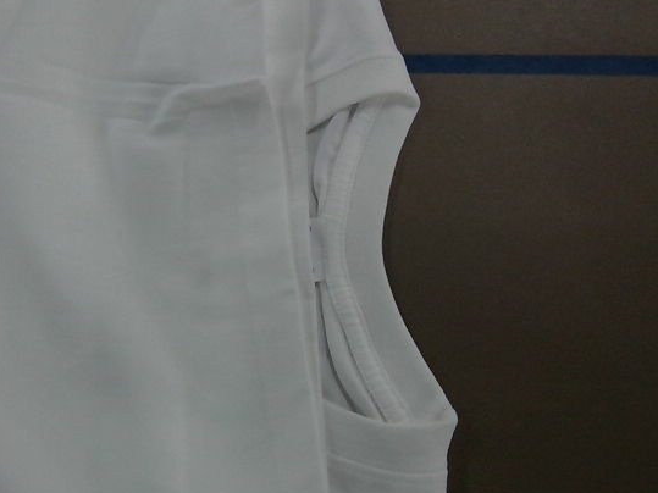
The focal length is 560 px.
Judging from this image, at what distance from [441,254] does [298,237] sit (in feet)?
0.22

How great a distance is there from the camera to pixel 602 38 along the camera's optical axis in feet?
0.89

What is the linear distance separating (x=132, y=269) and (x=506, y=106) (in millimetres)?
192

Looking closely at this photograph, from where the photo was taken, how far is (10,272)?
0.27 m

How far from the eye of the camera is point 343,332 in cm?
25.6

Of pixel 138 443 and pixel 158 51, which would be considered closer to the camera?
pixel 138 443

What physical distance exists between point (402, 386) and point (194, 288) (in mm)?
105

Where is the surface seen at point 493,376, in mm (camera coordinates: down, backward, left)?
(56, -245, -71)

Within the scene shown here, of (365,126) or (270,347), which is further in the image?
(365,126)

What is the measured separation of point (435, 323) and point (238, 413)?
9.7 cm

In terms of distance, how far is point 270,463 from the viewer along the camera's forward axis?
9.64 inches

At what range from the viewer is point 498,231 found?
0.26 m

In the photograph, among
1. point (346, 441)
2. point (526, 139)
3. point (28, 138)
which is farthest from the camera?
point (28, 138)

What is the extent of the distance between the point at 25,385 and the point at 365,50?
0.23 metres

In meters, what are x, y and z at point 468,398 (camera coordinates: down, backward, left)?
(0.066, -0.244, -0.060)

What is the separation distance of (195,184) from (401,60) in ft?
0.38

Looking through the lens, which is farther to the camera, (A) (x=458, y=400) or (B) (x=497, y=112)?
(B) (x=497, y=112)

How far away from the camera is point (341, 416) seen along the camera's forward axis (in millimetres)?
246

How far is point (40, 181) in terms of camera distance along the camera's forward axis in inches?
11.05

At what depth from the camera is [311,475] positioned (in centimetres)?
24.2

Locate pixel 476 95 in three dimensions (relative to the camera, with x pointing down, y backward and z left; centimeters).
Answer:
(-7.1, -27.2, -7.0)

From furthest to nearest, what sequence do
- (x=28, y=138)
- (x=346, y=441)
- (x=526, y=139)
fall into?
(x=28, y=138)
(x=526, y=139)
(x=346, y=441)

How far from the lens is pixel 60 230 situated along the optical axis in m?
0.27
